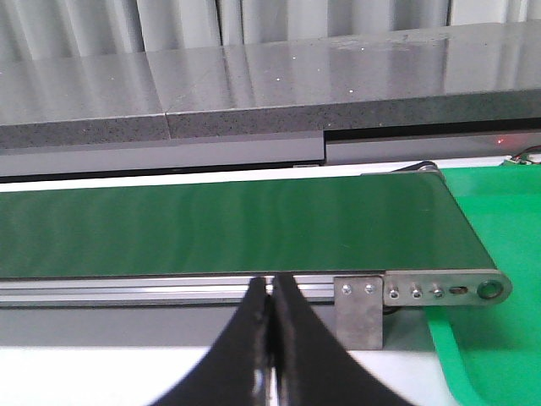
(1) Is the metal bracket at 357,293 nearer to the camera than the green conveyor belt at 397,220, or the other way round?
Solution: The metal bracket.
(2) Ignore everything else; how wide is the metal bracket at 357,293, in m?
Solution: 0.03 m.
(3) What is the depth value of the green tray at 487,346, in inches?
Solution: 12 in.
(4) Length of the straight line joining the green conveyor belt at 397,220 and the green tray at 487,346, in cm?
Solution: 11 cm.
